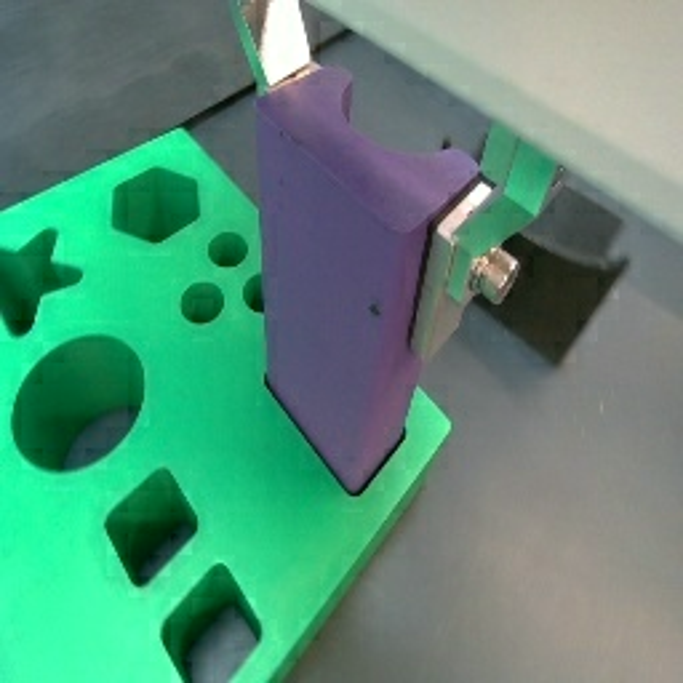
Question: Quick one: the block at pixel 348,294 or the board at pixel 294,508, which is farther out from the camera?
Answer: the board

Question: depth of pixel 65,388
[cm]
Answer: 20.1 cm

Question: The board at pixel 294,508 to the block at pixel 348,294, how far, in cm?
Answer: 7.9 cm

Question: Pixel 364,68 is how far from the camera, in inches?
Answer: 17.8 in

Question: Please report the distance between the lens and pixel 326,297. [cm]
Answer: 13.3 cm

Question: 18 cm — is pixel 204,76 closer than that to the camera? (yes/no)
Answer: no

